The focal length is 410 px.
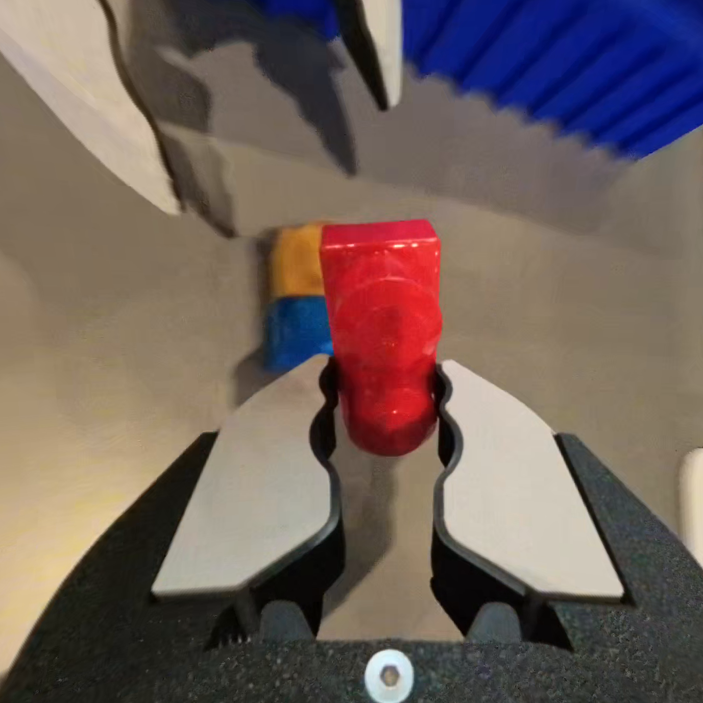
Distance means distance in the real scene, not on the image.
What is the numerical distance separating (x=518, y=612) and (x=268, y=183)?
240 millimetres

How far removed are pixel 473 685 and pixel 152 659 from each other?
41 millimetres

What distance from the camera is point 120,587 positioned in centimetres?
6.2

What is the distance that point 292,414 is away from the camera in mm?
99

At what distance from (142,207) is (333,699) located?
0.232m

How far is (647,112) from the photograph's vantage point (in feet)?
1.006

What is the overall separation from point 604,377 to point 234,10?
0.339m

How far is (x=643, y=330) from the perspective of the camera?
33.0cm

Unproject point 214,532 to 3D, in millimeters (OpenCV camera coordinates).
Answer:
(-23, 32, 70)

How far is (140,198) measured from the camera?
0.732 ft

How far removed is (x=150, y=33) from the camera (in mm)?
239

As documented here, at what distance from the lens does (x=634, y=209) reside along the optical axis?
0.349 m

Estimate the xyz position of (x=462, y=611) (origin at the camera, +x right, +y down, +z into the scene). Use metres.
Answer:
(0.020, 0.047, 0.067)

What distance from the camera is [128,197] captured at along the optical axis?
22.2 cm

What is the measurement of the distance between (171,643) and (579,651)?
0.054 m

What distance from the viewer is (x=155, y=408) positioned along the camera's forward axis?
20.8 cm

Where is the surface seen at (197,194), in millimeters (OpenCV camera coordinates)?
(-77, -78, 232)

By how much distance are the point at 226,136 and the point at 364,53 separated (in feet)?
0.436
